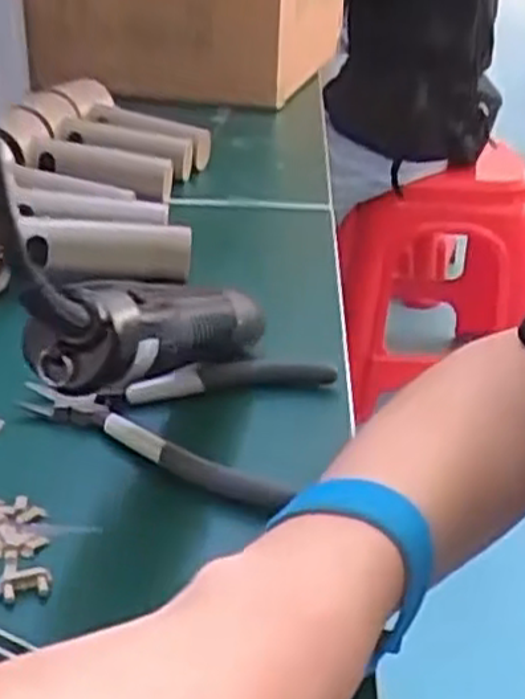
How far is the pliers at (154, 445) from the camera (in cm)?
43.7
